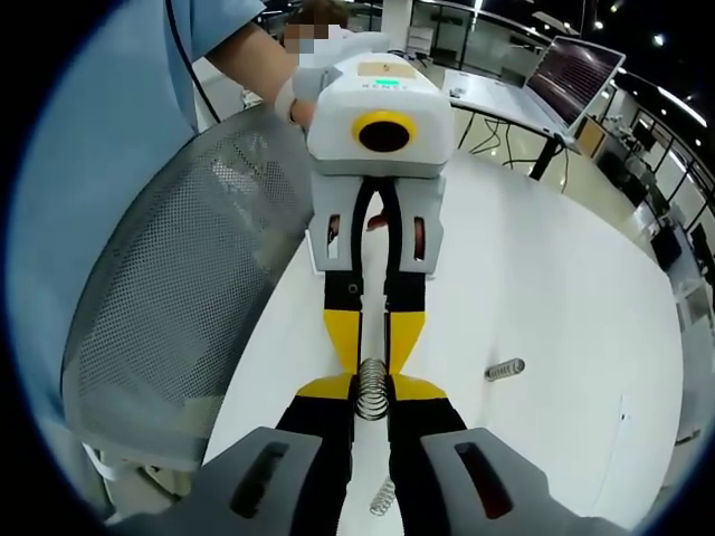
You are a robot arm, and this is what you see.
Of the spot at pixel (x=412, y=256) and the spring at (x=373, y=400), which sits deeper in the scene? The spot at pixel (x=412, y=256).
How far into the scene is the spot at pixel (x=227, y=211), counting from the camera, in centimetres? About 22.6 centimeters.
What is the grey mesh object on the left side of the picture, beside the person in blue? It is the mesh back of a chair.
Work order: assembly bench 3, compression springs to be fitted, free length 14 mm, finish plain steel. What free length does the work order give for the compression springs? 14 mm
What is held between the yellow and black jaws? A metal coil spring.
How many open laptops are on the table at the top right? There is one open laptop.
